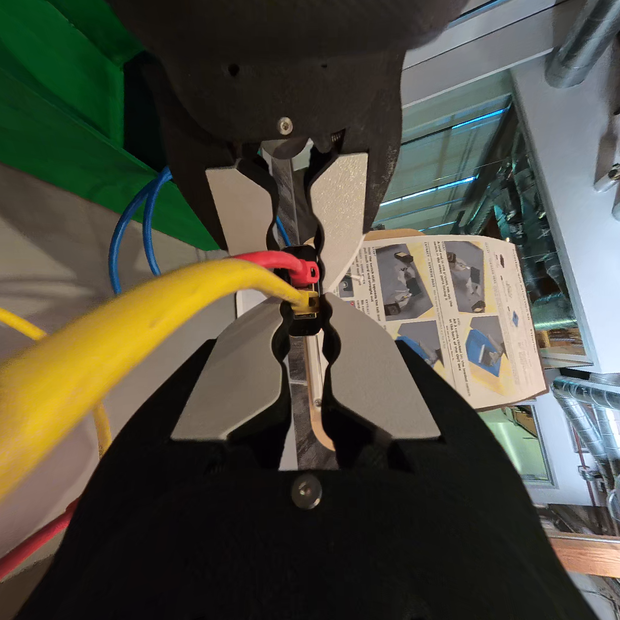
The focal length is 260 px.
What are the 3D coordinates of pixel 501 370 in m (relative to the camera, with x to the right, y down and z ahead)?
(0.308, 0.098, 0.417)

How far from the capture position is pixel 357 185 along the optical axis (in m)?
0.12

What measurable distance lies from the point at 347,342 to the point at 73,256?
0.903 ft

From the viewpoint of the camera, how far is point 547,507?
135.53 inches

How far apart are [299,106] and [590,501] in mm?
4823

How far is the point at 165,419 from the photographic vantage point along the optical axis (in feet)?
0.22

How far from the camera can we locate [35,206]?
215 mm

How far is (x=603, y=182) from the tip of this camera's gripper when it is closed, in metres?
3.25

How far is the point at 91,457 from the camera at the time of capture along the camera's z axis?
0.23 m

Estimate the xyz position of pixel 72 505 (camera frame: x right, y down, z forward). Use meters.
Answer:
(-0.185, 0.152, 0.203)

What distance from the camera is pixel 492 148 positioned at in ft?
13.40

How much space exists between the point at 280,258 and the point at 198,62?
0.07m

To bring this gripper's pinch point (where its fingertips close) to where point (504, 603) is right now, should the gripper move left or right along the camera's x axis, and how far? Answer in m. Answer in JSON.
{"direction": "right", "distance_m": 0.030}

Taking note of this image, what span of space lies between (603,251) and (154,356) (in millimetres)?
3224

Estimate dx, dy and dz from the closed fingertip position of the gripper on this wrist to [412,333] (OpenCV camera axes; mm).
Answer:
(163, 43, 266)

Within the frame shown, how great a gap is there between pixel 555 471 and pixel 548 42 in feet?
14.56

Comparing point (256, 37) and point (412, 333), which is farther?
point (412, 333)

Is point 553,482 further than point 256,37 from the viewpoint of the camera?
Yes

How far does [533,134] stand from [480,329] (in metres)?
3.14

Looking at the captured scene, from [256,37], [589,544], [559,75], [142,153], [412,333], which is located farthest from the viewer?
[559,75]

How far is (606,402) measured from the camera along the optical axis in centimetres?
219.1

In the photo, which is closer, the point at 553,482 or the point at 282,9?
the point at 282,9

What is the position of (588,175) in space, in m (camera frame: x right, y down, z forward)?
(2.385, -1.151, 2.230)

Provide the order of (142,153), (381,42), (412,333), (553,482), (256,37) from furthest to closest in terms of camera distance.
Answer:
(553,482)
(412,333)
(142,153)
(256,37)
(381,42)

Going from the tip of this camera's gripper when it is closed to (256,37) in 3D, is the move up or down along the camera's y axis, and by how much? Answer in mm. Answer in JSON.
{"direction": "up", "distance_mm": 66}

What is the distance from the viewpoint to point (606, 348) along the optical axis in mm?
2059

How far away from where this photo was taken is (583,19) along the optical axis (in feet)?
6.42
